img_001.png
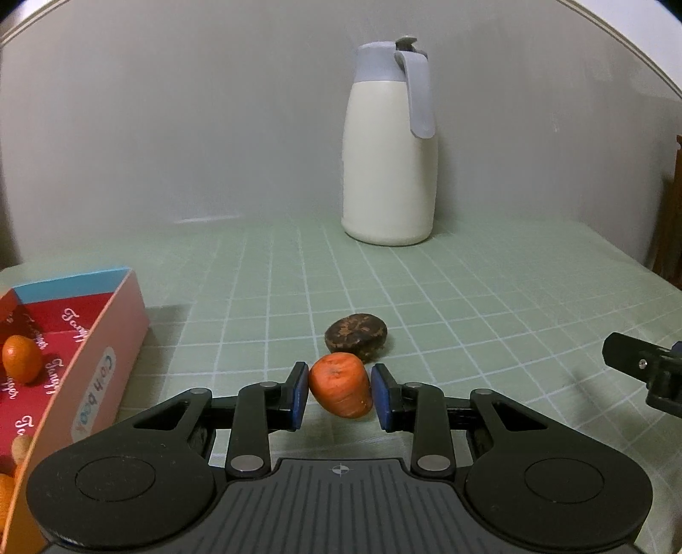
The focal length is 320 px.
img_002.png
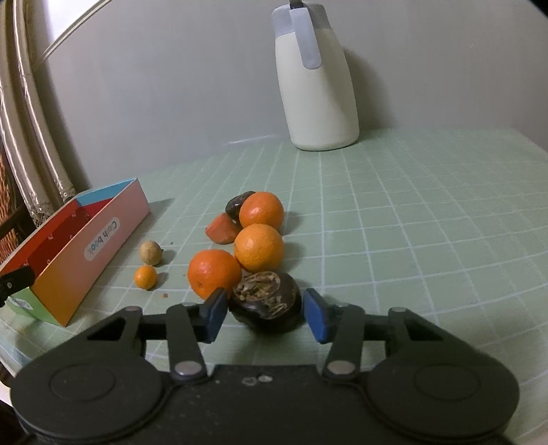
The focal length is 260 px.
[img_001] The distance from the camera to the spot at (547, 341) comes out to 24 centimeters.
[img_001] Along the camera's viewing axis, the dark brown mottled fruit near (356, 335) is 21 centimeters out.
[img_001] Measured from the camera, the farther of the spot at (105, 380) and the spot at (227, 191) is the spot at (227, 191).
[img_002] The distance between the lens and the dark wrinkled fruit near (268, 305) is 15 centimeters.
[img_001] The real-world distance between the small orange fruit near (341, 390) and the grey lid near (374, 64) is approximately 36 centimeters.
